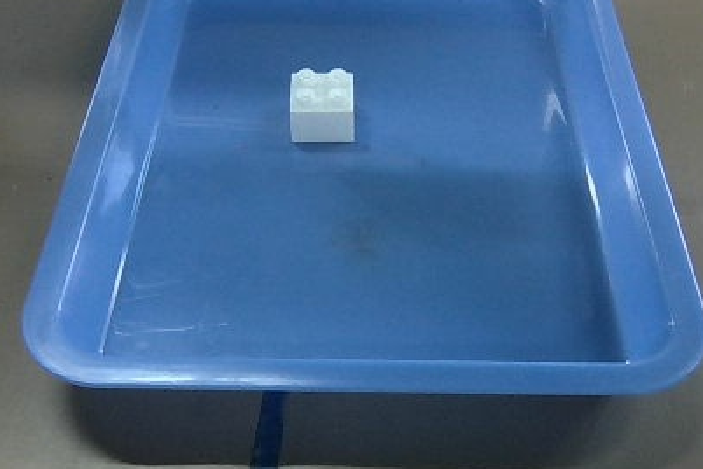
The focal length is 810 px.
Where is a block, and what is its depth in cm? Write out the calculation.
Pixel: (322, 118)
Endpoints: (291, 105), (354, 105)
Apparent size = 354 - 291 = 63 px
True size ≈ 3.2 cm
Distance = focal length * true size / apparent size = 810 * 3.2 / 63 = 41.1 cm
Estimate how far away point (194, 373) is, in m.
0.30
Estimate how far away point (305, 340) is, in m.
0.34
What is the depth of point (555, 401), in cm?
32.8
